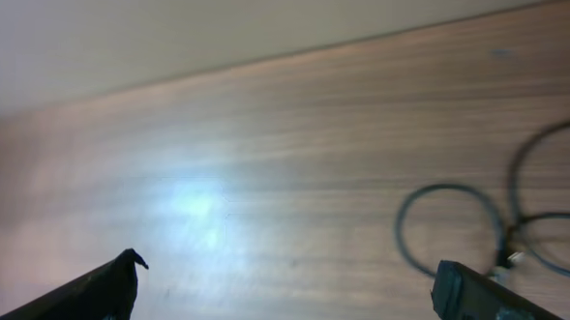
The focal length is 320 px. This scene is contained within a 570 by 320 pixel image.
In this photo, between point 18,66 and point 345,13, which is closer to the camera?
point 345,13

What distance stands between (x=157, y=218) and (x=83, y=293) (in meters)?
0.512

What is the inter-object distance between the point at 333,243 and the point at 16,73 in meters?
0.668

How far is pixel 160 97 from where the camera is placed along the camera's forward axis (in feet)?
2.024

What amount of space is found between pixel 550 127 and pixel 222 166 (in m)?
0.460

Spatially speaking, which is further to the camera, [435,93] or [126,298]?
[435,93]

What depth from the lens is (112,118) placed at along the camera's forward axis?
648mm

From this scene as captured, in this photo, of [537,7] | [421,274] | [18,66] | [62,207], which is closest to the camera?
[421,274]

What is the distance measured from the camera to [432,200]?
1.324ft

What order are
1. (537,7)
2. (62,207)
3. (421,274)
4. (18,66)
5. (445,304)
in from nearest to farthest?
(445,304) → (421,274) → (537,7) → (18,66) → (62,207)

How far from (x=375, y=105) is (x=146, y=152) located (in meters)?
0.422

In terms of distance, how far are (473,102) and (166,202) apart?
1.644 ft

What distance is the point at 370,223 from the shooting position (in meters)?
0.423

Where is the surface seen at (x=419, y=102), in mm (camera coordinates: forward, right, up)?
(440, 191, 81)

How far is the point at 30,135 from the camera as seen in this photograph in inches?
28.75

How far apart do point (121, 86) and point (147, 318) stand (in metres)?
0.448

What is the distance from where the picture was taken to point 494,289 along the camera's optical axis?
0.234 feet

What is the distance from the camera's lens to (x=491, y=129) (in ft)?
1.311

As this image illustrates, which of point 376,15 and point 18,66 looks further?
point 18,66

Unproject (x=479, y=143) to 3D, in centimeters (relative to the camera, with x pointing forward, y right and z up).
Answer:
(40.1, 25.3, 2.1)

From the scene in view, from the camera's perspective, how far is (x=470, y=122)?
0.411m

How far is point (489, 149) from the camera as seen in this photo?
0.395m

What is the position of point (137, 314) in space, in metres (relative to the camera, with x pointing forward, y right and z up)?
(0.513, -0.240, -0.253)
